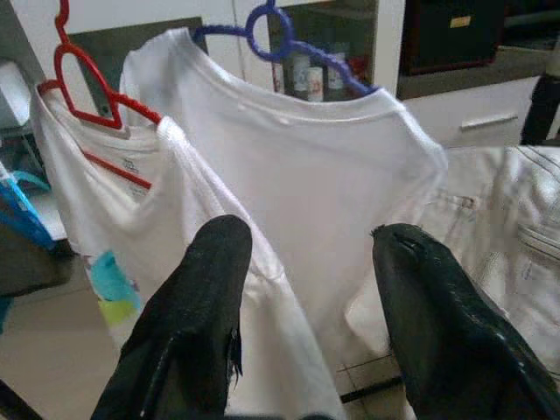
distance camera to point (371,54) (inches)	32.6
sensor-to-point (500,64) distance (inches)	37.8
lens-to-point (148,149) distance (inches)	11.7
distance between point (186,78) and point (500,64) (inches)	38.4
